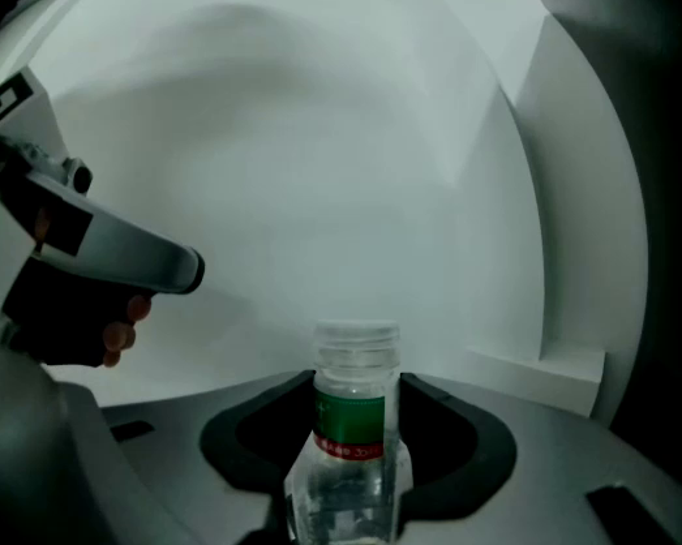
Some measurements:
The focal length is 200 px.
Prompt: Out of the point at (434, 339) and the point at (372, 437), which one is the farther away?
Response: the point at (434, 339)

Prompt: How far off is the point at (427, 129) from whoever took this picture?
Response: 293 mm

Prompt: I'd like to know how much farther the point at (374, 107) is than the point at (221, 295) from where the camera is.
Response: 63 mm

